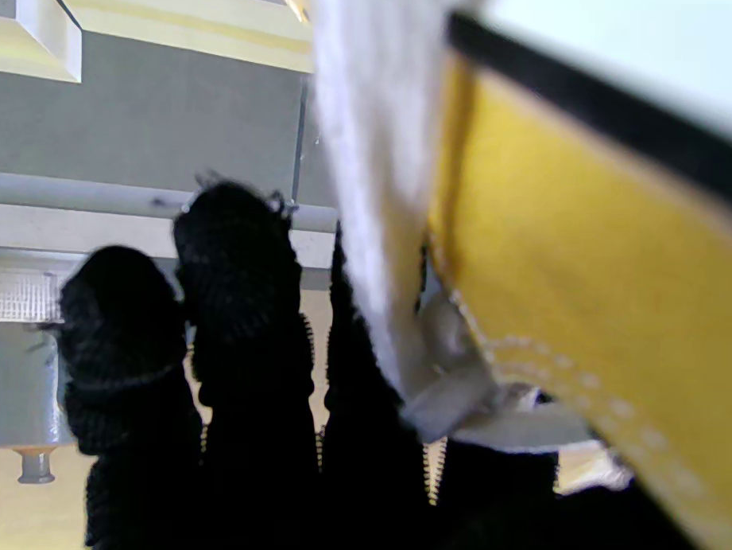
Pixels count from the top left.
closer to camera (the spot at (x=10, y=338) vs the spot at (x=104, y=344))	spot at (x=104, y=344)
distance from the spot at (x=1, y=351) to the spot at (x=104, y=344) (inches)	10.8
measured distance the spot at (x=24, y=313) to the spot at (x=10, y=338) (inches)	0.8
